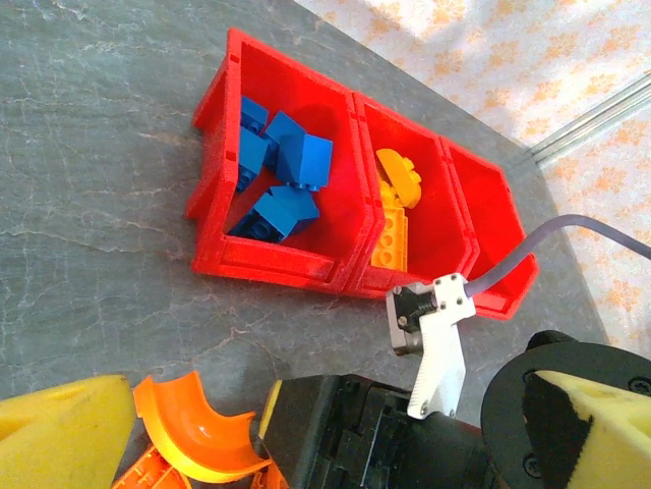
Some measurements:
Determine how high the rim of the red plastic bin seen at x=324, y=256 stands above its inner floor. ~0.076 m.
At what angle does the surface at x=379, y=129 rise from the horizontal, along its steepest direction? ~80°.
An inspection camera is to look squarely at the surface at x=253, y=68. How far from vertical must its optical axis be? ~87°.
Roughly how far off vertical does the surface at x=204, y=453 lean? ~47°.
